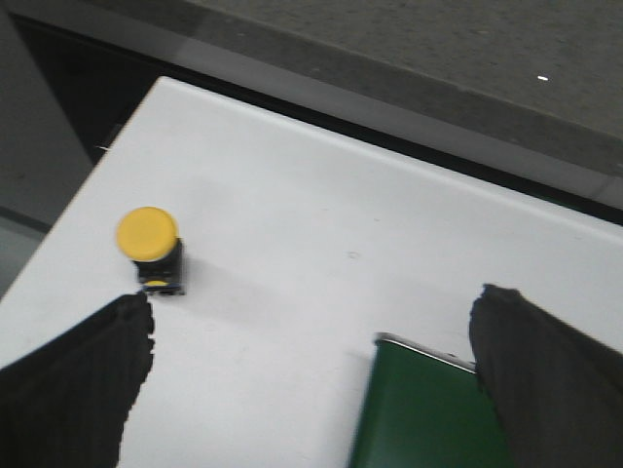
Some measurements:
the spot at (x=121, y=396)-the spot at (x=564, y=194) closer to camera	spot at (x=121, y=396)
the spot at (x=210, y=370)-the spot at (x=133, y=34) closer to camera	spot at (x=210, y=370)
the spot at (x=257, y=134) distance from lens (cm)	45
the spot at (x=540, y=193) depth (from camera) (cm)	44
the spot at (x=365, y=175) distance from lens (cm)	43
